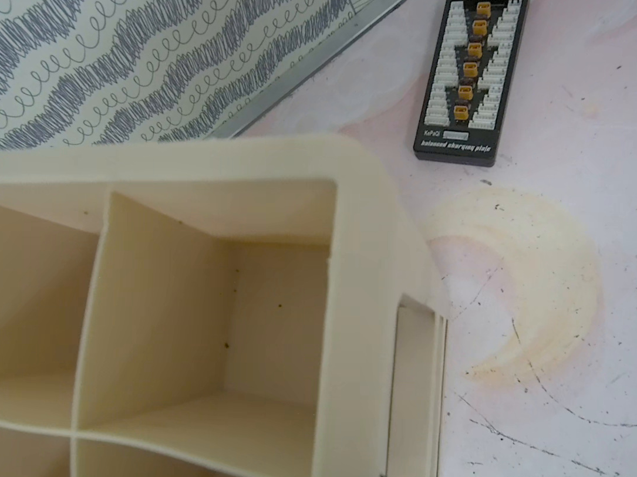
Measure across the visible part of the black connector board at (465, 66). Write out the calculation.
Real size ≈ 6.7 cm
Edge pixels: (433, 60), (512, 77)
Size in the image = √((512 - 433)² + (77 - 60)²) = 81 px
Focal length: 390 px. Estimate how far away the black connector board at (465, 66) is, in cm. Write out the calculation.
Depth = focal length × real size / size in the image = 390 × 6.7 / 81 = 32.3 cm
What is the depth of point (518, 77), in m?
0.33
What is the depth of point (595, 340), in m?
0.29
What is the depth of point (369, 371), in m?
0.07
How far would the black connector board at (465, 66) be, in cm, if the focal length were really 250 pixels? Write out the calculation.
Depth = focal length × real size / size in the image = 250 × 6.7 / 81 = 20.7 cm
